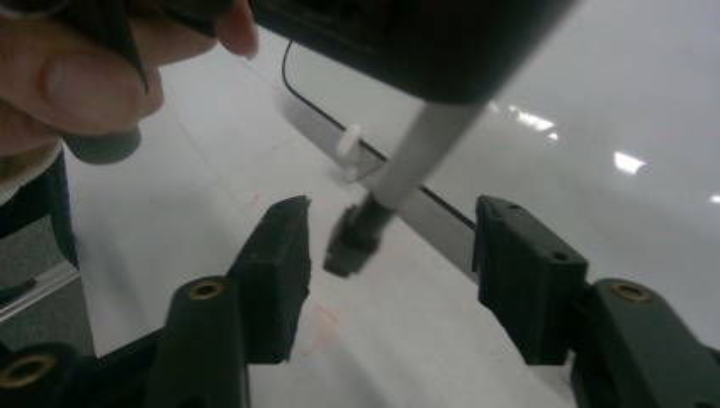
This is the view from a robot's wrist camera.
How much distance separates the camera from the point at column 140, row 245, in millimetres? 250mm.
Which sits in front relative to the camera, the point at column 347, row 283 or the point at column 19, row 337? The point at column 347, row 283.
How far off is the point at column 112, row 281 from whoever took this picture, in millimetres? 234mm.
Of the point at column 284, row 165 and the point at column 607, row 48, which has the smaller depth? The point at column 284, row 165.
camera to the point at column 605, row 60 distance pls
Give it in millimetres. 313mm.
